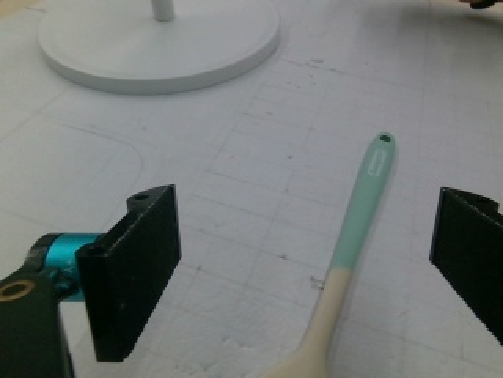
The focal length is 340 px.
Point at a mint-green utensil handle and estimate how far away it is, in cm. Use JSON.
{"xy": [376, 161], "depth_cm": 20.8}
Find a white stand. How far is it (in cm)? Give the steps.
Pixel: (124, 46)
Endpoints: (41, 47), (275, 47)
Size in the image = 275 - 41 = 234 px
True size ≈ 18.5 cm
Distance = focal length × true size / size in the image = 340 × 18.5 / 234 = 26.9 cm
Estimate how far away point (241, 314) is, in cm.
14.8
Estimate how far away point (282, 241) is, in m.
0.172
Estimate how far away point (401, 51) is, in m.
0.307
